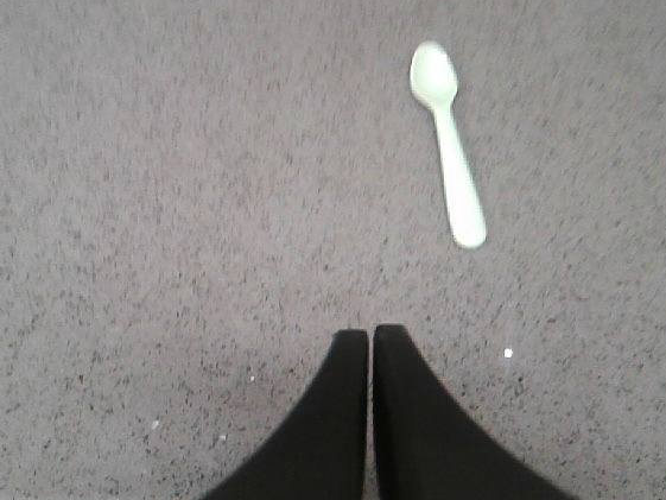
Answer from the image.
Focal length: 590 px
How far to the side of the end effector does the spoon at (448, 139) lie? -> It comes to 58mm to the right.
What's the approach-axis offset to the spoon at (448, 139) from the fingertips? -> Estimated 278mm.
